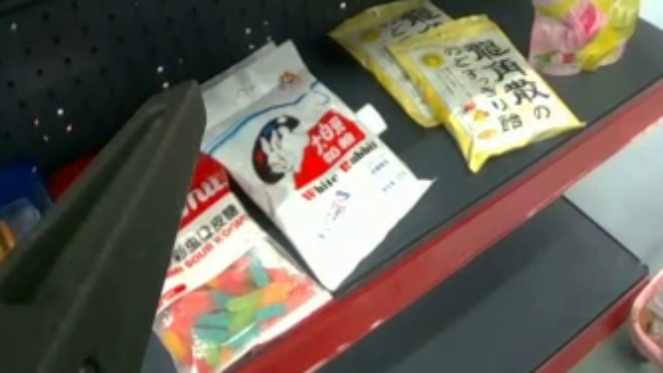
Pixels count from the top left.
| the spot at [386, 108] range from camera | 66.5 cm |
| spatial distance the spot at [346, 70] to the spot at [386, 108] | 7.5 cm |
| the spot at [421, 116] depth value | 64.6 cm |
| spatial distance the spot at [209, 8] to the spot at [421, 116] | 23.8 cm |
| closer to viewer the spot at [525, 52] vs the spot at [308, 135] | the spot at [308, 135] |
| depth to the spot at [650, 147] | 117.6 cm |
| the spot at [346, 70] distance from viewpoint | 70.9 cm |
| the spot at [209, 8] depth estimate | 65.2 cm |
